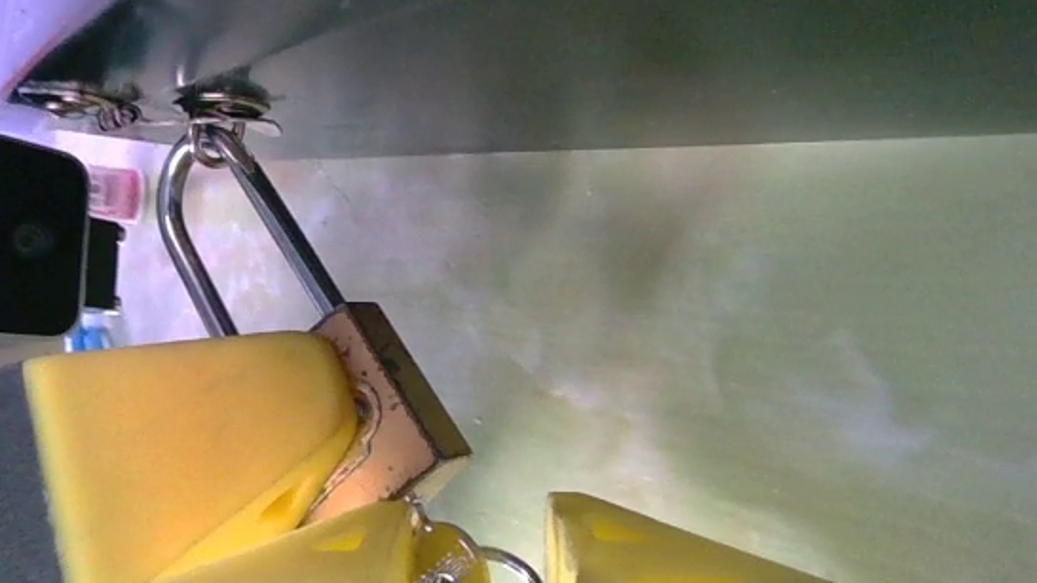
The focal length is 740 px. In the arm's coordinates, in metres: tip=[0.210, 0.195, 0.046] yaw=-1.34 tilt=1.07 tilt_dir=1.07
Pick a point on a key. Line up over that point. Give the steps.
Key: at (462, 561)
Where the gripper would land: (661, 502)
Error right in the picture ≈ -0.001 m
Error up in the picture ≈ -0.003 m
Picture right, in the arm's axes = (cos(yaw), sin(yaw)) = (cos(-1.34), sin(-1.34)) = (0.229, -0.973)
Picture up, in the arm's axes = (-sin(yaw), cos(yaw)) = (0.973, 0.229)
Move = error right · picture right + error up · picture up = -0.001 · (0.229, -0.973) + (-0.003) · (0.973, 0.229) = (-0.003, 0.000) m
Target = tip + move = (0.210, 0.195) + (-0.003, 0.000) = (0.207, 0.195) m
Distance to move = √((-0.003)² + 0.000²) = 0.003 m
Lined up already (within 0.02 m)? 0.003 < 0.02, so yes
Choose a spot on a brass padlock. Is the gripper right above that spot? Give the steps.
Brass padlock: at (397, 397)
Where the gripper would land: (661, 502)
Error right in the picture ≈ -0.002 m
Error up in the picture ≈ 0.017 m
Picture right, in the arm's axes = (cos(yaw), sin(yaw)) = (cos(-1.34), sin(-1.34)) = (0.229, -0.973)
Picture up, in the arm's axes = (-sin(yaw), cos(yaw)) = (0.973, 0.229)
Move = error right · picture right + error up · picture up = -0.002 · (0.229, -0.973) + 0.017 · (0.973, 0.229) = (0.016, 0.006) m
Target = tip + move = (0.210, 0.195) + (0.016, 0.006) = (0.226, 0.201) m
Distance to move = √(0.016² + 0.006²) = 0.017 m
Lined up (within 0.02 m)? 0.017 < 0.02, so yes
